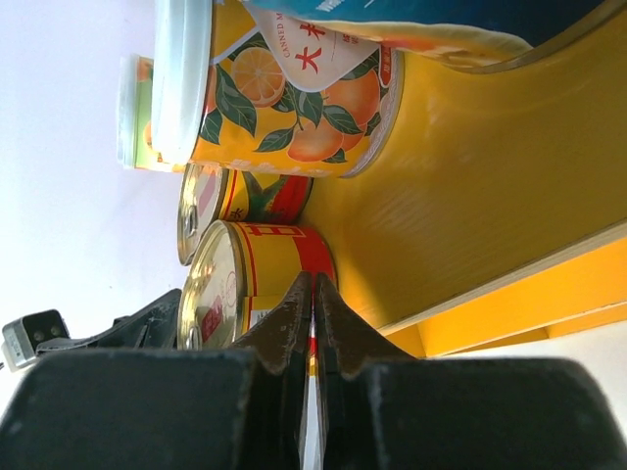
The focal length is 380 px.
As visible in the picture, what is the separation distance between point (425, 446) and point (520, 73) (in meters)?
0.09

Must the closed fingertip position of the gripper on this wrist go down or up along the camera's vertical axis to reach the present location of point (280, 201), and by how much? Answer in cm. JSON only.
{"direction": "up", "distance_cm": 3.3}

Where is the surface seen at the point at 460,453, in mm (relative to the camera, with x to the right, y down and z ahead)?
(11, 17, 29)

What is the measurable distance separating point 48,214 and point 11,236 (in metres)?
0.06

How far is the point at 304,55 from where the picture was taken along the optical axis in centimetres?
12.1

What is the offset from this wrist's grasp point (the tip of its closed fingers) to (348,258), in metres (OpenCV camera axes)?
(0.015, -0.007, 0.008)

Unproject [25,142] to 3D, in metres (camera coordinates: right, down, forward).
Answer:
(-0.430, -0.136, 0.560)

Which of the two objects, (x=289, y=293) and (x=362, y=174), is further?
(x=362, y=174)

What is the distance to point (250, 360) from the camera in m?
0.03

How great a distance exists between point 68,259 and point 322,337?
669mm

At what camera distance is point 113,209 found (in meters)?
0.63

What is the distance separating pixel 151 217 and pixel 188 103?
0.61 m

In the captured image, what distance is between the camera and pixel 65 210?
0.60 metres

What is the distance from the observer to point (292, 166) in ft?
0.47

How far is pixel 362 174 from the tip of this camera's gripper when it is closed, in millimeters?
45

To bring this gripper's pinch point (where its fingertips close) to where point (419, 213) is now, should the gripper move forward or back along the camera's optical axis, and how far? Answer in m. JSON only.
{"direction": "back", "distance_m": 0.028}

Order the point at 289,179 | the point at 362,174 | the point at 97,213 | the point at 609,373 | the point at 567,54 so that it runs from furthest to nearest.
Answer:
the point at 97,213 → the point at 609,373 → the point at 289,179 → the point at 362,174 → the point at 567,54

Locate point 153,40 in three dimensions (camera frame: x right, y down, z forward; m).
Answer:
(-0.263, -0.313, 0.610)

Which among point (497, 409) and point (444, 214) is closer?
point (497, 409)

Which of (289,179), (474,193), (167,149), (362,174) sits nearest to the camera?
(474,193)

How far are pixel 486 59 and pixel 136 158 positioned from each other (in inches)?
8.64

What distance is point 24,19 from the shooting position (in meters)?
0.53

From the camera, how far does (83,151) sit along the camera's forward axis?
59.5 cm

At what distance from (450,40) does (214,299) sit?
136 mm

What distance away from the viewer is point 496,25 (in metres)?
0.08

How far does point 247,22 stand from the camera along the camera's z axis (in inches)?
4.38

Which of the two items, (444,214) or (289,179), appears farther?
(289,179)
